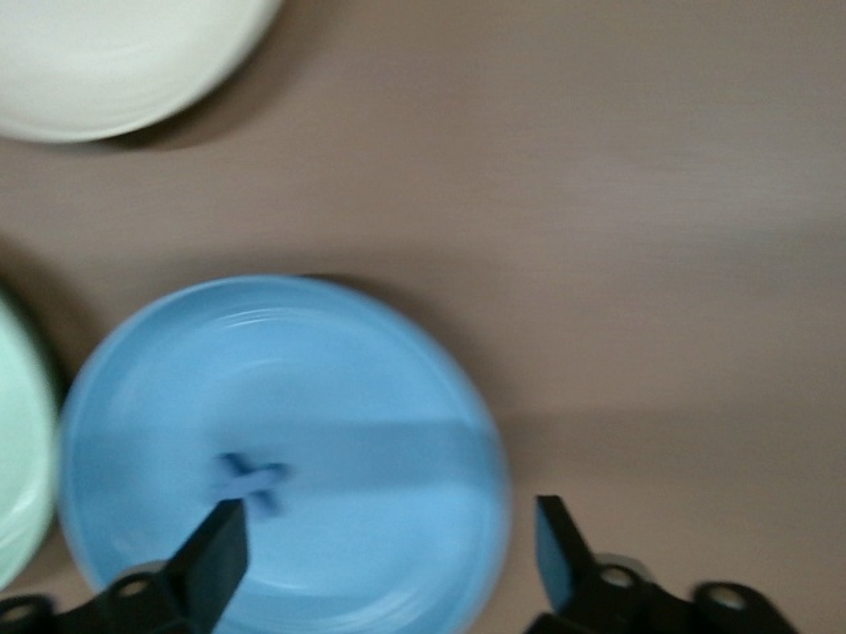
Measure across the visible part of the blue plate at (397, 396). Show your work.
Physical size ~ 19.9 cm
Edge pixels: (61, 454), (504, 454)
Apparent size = 504 - 61 = 443 px
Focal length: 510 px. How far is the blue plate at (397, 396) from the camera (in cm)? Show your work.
Distance from the camera = focal length * physical size / apparent size = 510 * 19.9 / 443 = 22.9 cm
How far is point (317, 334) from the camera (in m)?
0.22
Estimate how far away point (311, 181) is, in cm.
22.6
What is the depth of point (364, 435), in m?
0.23
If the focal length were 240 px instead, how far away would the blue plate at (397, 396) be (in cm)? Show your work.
Distance from the camera = focal length * physical size / apparent size = 240 * 19.9 / 443 = 10.8 cm
